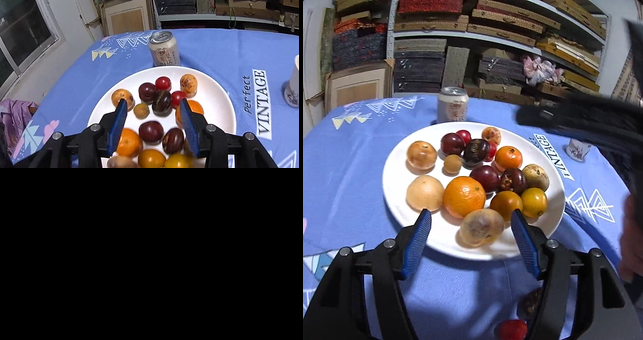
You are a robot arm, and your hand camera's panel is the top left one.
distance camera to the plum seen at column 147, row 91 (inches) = 10
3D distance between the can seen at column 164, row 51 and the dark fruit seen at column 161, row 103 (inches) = 4
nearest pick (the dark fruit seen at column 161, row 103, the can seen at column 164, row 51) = dark fruit
